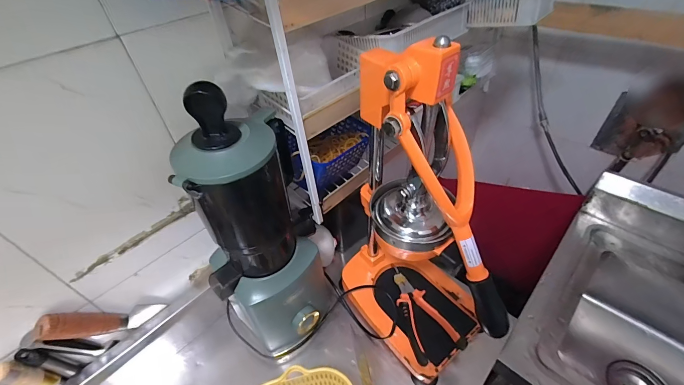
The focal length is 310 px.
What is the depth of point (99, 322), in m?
0.441
